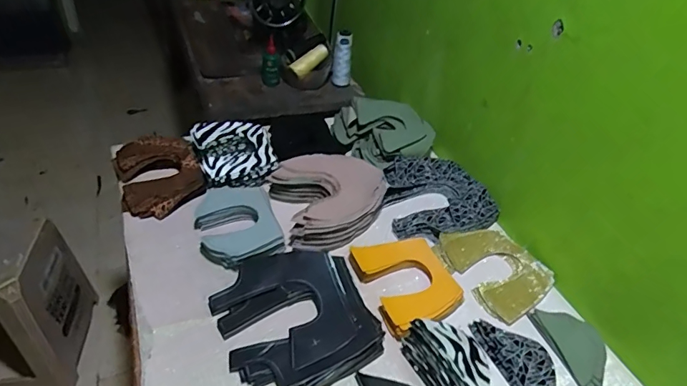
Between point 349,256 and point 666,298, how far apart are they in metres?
0.41

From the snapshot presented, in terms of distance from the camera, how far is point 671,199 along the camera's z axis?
54.0 cm

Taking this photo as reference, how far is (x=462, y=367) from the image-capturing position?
523mm

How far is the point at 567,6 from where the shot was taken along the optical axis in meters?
0.61

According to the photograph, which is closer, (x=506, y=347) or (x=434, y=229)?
(x=506, y=347)

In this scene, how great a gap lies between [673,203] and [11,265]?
4.009 feet

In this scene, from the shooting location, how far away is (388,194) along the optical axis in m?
0.82

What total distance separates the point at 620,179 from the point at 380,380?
39.8 centimetres

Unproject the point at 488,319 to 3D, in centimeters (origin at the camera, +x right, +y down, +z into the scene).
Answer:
(20.4, 17.8, 65.7)

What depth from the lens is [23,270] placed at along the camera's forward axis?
41.29 inches

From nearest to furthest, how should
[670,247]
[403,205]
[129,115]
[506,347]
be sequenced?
[670,247] → [506,347] → [403,205] → [129,115]

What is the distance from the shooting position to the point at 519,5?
2.245ft

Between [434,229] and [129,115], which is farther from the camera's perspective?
[129,115]

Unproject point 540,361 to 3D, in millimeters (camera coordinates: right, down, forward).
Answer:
(257, 219, 607)

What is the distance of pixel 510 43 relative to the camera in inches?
28.23

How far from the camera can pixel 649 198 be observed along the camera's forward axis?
565mm

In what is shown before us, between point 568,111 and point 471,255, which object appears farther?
point 471,255

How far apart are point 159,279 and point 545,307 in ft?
1.84

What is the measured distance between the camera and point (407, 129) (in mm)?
911

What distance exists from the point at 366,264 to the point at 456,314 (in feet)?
0.48

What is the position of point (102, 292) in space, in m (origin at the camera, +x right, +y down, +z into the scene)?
(-0.744, 0.306, 1.441)

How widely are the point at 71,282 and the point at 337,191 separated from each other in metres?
0.93

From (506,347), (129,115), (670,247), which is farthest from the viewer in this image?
(129,115)
